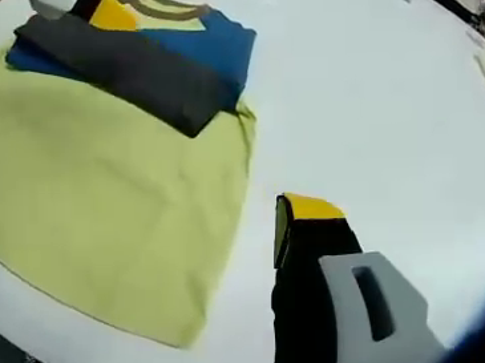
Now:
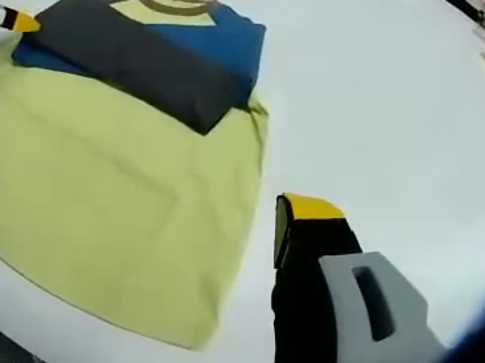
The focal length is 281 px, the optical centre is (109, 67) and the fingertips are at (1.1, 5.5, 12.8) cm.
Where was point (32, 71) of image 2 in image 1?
[26, 74]
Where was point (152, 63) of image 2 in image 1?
[142, 67]
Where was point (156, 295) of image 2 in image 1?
[145, 294]
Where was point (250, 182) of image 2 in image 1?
[237, 184]
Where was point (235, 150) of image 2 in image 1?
[224, 153]
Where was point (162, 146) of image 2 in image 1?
[152, 149]
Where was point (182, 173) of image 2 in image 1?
[172, 175]
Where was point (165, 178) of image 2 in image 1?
[155, 180]
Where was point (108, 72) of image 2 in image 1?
[99, 76]
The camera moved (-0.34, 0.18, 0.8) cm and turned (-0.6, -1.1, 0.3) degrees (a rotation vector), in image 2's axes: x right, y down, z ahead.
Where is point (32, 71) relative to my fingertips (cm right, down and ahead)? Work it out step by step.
In image 1: (26, 74)
Lens distortion: small
With the camera's turn undone = (26, 74) rotated by (0.6, 1.1, -0.3) degrees = (32, 71)
Shift in x = 32 - 32 = 0 px, too small to triangulate
Estimated depth ≈ 34.7 cm
Right of the camera ≈ -9.8 cm
Down from the camera ≈ 0.5 cm
Offset = (right, down, depth) - fingertips = (-9.8, 0.5, 34.7) - (1.1, 5.5, 12.8) = (-10.9, -5.0, 21.9) cm
Between the fingers? no
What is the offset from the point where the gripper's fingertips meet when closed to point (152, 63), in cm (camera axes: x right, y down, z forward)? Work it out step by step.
In image 1: (142, 67)
Lens distortion: small
With the camera's turn undone = (142, 67) rotated by (0.6, 1.1, -0.3) degrees = (147, 64)
Shift in x = 147 - 152 = -5 px, too small to triangulate
Estimated depth ≈ 33.0 cm
Right of the camera = (x - centre x) · depth / focal length = (152 - 109) · 33.0 / 281 = 5.0 cm
Down from the camera = (y - centre y) · depth / focal length = (63 - 67) · 33.0 / 281 = -0.5 cm
Offset = (right, down, depth) - fingertips = (5.0, -0.5, 33.0) - (1.1, 5.5, 12.8) = (3.9, -6.0, 20.2) cm
Between the fingers? no
